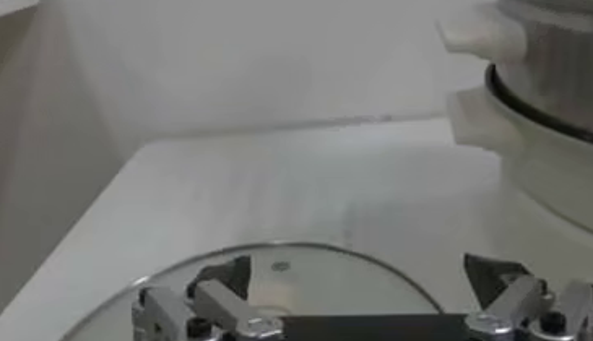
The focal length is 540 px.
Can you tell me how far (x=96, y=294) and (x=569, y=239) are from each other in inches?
14.12

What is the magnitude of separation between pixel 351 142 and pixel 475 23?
344mm

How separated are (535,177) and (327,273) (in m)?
0.18

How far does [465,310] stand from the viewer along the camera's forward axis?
0.37m

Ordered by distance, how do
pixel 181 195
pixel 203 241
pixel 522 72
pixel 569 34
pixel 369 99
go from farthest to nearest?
pixel 369 99, pixel 181 195, pixel 203 241, pixel 522 72, pixel 569 34

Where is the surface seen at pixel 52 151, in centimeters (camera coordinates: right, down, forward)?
(-33.8, -2.7, 76.5)

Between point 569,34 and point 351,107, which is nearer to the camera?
point 569,34

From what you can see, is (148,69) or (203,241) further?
(148,69)

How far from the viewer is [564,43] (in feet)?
0.85

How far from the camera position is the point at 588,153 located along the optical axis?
0.26 m

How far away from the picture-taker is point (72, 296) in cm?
45.4

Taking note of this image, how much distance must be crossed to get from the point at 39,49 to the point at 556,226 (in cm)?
65.3

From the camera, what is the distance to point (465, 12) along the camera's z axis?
0.34 meters

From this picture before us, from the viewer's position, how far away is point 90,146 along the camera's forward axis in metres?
0.76

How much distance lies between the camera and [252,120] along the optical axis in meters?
0.72

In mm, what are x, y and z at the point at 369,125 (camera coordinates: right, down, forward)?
(96, -59, 690)

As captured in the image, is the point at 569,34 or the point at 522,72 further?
the point at 522,72

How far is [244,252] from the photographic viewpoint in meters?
0.46

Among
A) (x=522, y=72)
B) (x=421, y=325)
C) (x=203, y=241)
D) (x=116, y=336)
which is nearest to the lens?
(x=421, y=325)

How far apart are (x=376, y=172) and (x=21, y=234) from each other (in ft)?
1.86

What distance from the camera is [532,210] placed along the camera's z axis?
326 mm

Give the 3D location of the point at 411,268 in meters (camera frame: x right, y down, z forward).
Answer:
(0.092, 0.077, 0.423)

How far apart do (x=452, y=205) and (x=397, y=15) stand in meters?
0.27
